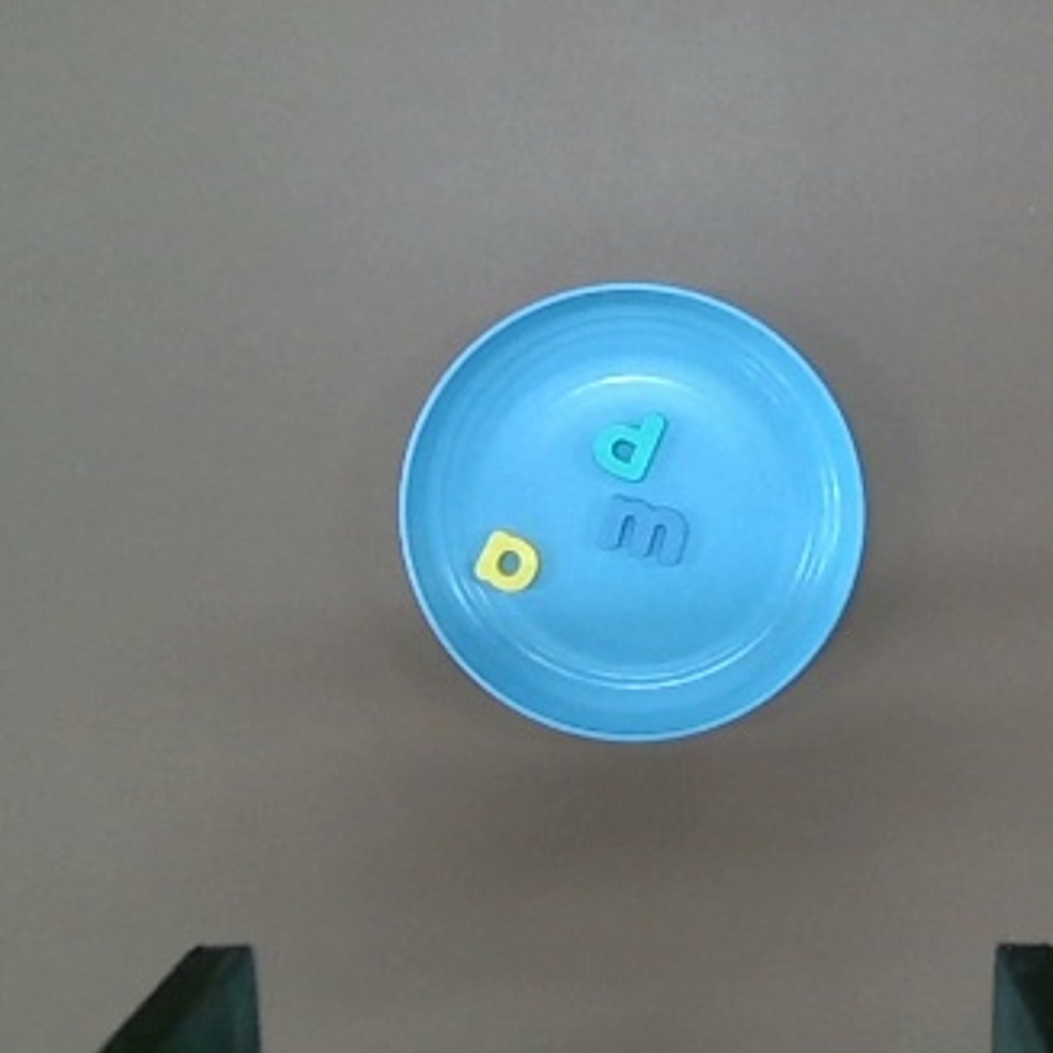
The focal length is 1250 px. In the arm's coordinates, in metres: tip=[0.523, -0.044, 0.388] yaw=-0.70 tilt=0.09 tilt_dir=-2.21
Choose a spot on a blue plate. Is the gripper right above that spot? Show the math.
Blue plate: at (629, 494)
Where the gripper would land: (680, 487)
Offset right in the picture: about -0.022 m
Offset up in the picture: about -0.003 m
Picture right, in the arm's axes = (cos(yaw), sin(yaw)) = (cos(-0.70), sin(-0.70)) = (0.765, -0.644)
Picture up, in the arm's axes = (-sin(yaw), cos(yaw)) = (0.644, 0.765)
Move = offset right * picture right + offset up * picture up = -0.022 * (0.765, -0.644) + (-0.003) * (0.644, 0.765) = (-0.019, 0.012) m
Target = tip + move = (0.523, -0.044) + (-0.019, 0.012) = (0.504, -0.032) m
Distance to move = sqrt((-0.019)^2 + 0.012^2) = 0.022 m
Lined up (within 0.02 m)? 0.022 >= 0.02, so no
